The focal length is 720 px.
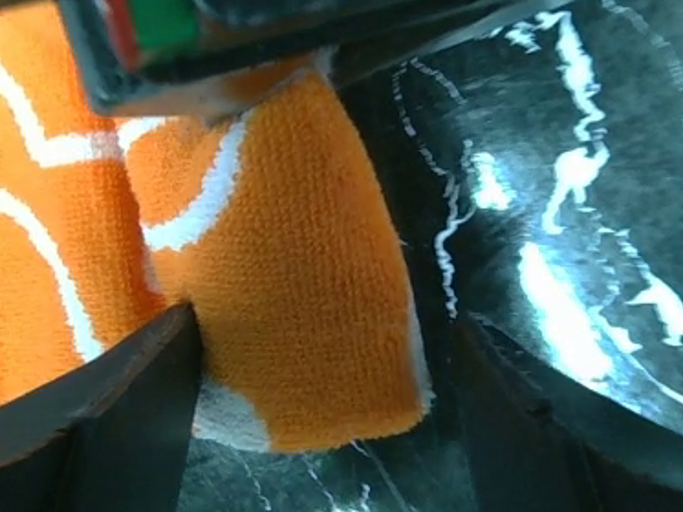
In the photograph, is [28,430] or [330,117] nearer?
[28,430]

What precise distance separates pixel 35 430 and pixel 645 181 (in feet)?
0.46

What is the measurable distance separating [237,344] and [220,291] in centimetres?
1.1

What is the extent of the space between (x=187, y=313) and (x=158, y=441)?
32mm

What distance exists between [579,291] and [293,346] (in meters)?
0.07

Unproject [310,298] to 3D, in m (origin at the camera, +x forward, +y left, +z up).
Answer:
(0.133, 0.006, -0.008)

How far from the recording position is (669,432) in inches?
3.51

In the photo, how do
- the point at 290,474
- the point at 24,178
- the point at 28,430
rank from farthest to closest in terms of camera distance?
1. the point at 290,474
2. the point at 24,178
3. the point at 28,430

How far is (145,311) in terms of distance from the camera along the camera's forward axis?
0.15 meters

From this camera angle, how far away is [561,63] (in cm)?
16.4

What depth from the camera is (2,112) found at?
15.9cm

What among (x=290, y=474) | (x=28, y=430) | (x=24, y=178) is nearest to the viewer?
(x=28, y=430)

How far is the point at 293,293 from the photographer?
0.435ft

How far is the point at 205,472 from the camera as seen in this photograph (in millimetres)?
183

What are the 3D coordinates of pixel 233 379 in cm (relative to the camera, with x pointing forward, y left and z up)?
(14.2, 2.1, -2.5)

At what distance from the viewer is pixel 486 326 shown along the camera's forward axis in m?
0.14

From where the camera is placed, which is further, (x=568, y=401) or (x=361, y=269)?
(x=361, y=269)

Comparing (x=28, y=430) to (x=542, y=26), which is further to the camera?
(x=542, y=26)

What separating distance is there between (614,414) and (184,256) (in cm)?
8.2

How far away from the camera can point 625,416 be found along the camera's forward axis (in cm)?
9.4

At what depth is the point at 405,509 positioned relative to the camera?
179 mm

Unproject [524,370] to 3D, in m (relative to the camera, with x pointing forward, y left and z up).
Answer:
(0.111, -0.028, -0.018)

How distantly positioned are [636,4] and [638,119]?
2.6cm
